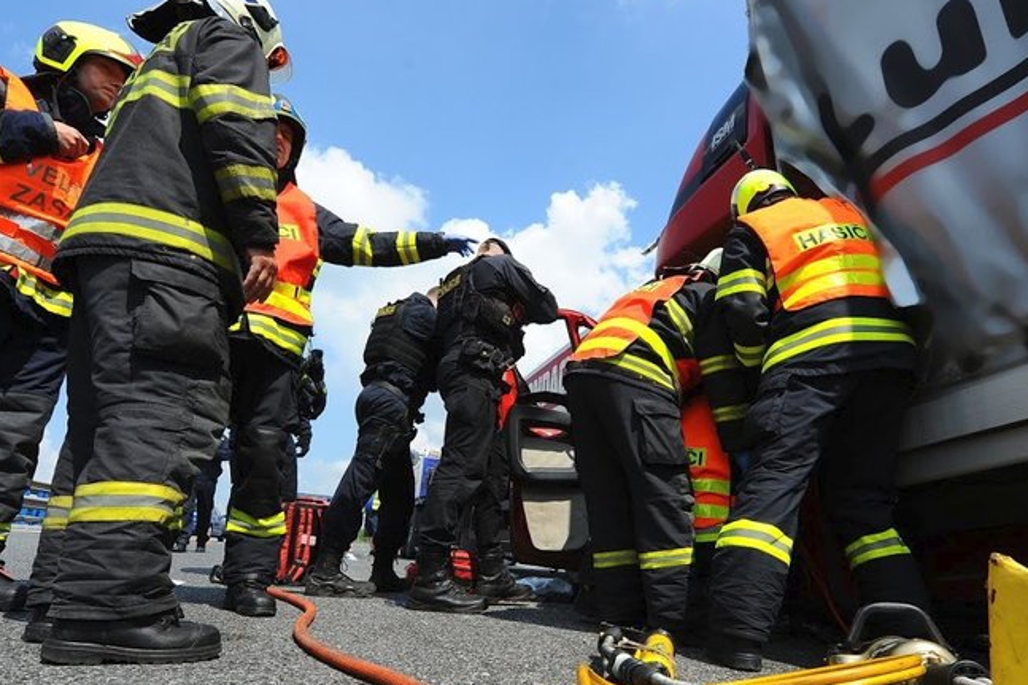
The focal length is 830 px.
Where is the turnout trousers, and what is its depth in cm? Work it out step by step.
Position in the image: (129, 434)
Opposite edges: (97, 619), (161, 266)
Span in the image = sqrt((161 - 97)^2 + (619 - 266)^2) = 359 px
Actual span: about 65.3 cm
Distance = focal length * actual span / span in the image = 830 * 65.3 / 359 = 151.0 cm
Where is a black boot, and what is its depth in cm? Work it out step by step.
Position in the image: (131, 641)
Opposite edges: (42, 642), (218, 639)
Span in the image = sqrt((218 - 42)^2 + (642 - 639)^2) = 176 px
Actual span: about 30.3 cm
Distance = focal length * actual span / span in the image = 830 * 30.3 / 176 = 142.9 cm
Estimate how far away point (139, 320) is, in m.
1.513
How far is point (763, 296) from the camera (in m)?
2.057
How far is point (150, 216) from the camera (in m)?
1.569
